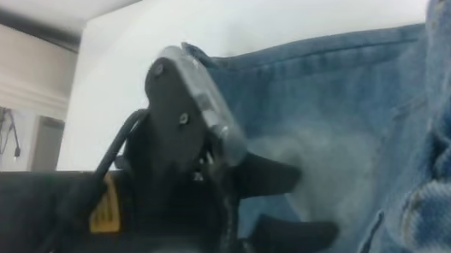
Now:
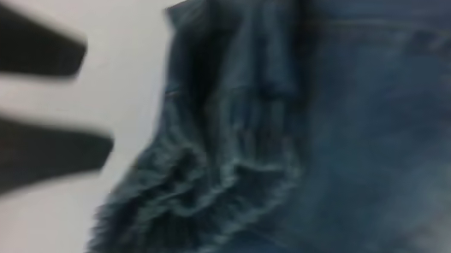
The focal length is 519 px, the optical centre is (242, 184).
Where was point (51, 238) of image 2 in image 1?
out of view
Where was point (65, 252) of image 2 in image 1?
out of view
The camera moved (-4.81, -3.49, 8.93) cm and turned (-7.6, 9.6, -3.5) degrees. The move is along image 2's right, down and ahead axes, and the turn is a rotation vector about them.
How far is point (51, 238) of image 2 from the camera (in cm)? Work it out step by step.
Match in image 1: out of view, so can't triangulate
Depth ≈ 50.4 cm
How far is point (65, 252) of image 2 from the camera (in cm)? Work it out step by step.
Match in image 1: out of view, so can't triangulate
Depth ≈ 48.3 cm
